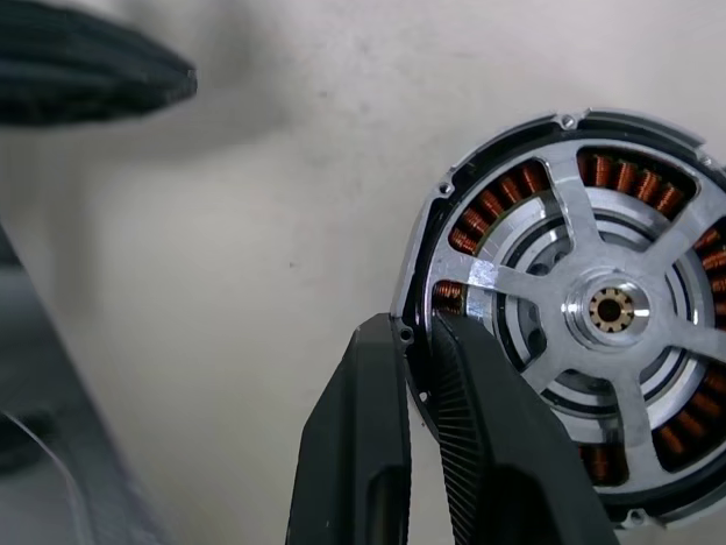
[INFO] Euclidean the surface at (x=244, y=124)–the surface at (x=641, y=236): 12.7 cm
[INFO] dist the surface at (x=210, y=355) to the surface at (x=329, y=434): 9.5 cm
[INFO] the surface at (x=331, y=202) depth: 15.4 cm
[INFO] lens-to-surface at (x=321, y=149) distance: 15.8 cm
[INFO] the surface at (x=244, y=124) vs the surface at (x=329, y=434) nearer camera: The surface at (x=329, y=434)
